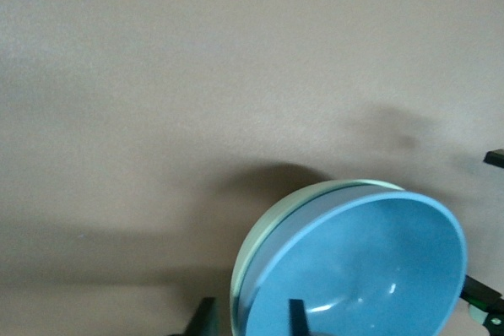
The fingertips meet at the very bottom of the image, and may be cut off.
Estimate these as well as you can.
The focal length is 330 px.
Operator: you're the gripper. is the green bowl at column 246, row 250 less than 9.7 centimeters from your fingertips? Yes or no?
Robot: Yes
